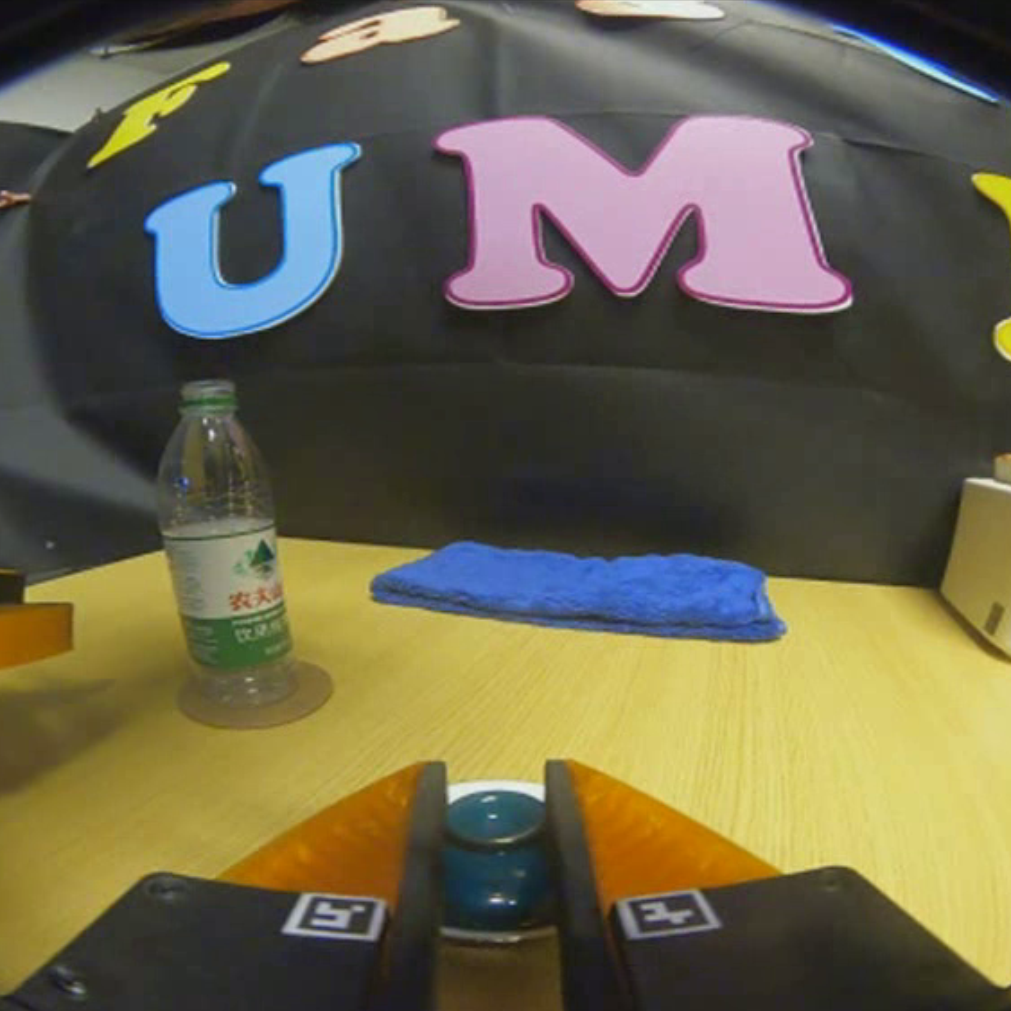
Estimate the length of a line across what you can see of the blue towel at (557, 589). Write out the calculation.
True size ≈ 36.4 cm
Opposite edges: (374, 579), (769, 601)
Size in the image = √((769 - 374)² + (601 - 579)²) = 396 px
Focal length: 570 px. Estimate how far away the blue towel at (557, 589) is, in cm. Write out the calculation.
Distance from the camera = focal length × true size / size in the image = 570 × 36.4 / 396 = 52.4 cm
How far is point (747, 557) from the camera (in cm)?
58.1
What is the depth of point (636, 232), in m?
0.464
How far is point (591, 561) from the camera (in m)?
0.594
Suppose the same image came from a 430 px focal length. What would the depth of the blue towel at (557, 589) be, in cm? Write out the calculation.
Distance from the camera = focal length × true size / size in the image = 430 × 36.4 / 396 = 39.5 cm
